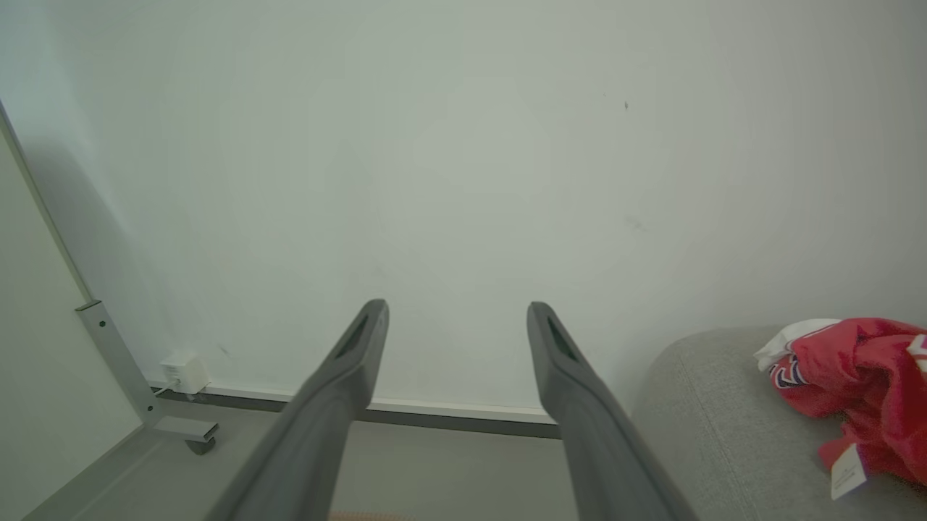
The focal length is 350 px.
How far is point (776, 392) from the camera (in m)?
0.300
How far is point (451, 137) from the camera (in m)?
0.522
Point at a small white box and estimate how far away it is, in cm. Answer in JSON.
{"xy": [185, 370], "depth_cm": 85.5}
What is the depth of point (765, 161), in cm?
43.7
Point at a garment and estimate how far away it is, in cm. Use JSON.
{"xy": [848, 370], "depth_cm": 22.6}
